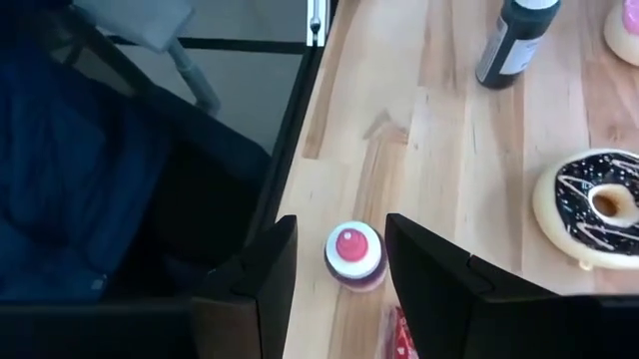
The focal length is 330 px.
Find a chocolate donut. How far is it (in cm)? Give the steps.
Pixel: (586, 188)
Edge pixels: (586, 153), (586, 268)
Span in pixels = 268 - 153 = 115 px
Actual span ≈ 7.7 cm
Depth = focal length * actual span / span in pixels = 330 * 7.7 / 115 = 22.1 cm
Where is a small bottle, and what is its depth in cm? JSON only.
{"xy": [526, 16], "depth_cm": 21.4}
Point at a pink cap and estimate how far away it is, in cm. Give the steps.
Pixel: (351, 244)
Edge pixels: (351, 228), (351, 261)
Span in pixels = 261 - 228 = 33 px
Actual span ≈ 1.5 cm
Depth = focal length * actual span / span in pixels = 330 * 1.5 / 33 = 15.0 cm
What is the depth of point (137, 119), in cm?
55.9
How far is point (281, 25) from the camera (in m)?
1.543
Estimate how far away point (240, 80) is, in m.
1.444
